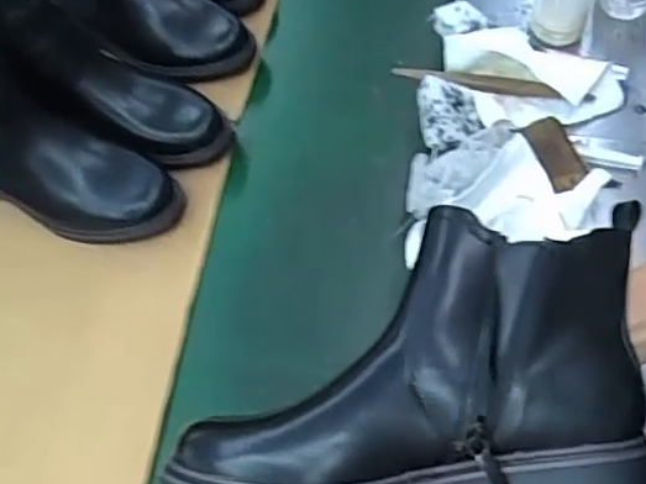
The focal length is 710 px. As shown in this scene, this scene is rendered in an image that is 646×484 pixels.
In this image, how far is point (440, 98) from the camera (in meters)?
0.643

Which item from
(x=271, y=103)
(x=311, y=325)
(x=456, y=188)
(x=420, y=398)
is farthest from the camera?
(x=271, y=103)

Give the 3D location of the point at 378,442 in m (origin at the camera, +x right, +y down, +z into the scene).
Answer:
(0.028, 0.098, 0.353)

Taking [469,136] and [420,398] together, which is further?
[469,136]

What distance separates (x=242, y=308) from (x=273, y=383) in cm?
8.0

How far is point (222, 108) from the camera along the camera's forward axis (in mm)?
781

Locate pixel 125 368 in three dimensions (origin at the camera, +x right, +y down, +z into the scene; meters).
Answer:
(-0.161, 0.105, 0.641)

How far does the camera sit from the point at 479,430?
1.121ft

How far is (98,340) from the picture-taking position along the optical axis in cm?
65.6

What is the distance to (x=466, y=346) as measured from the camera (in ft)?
1.177

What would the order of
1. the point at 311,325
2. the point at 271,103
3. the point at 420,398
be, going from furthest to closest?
the point at 271,103
the point at 311,325
the point at 420,398

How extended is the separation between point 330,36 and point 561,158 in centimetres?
33.3

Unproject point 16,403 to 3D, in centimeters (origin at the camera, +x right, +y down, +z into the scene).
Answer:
(-24.4, 13.0, 64.0)

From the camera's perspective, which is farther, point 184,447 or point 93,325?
point 93,325

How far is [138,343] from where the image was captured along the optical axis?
0.650 meters

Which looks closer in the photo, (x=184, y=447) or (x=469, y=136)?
(x=184, y=447)

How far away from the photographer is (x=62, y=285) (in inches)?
27.18

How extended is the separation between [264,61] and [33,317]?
1.145 feet

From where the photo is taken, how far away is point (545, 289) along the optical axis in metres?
0.353

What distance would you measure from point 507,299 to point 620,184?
33.8 centimetres

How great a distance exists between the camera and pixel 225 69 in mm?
766

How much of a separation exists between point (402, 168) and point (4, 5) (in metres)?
0.380

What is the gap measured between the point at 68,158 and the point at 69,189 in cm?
2.8
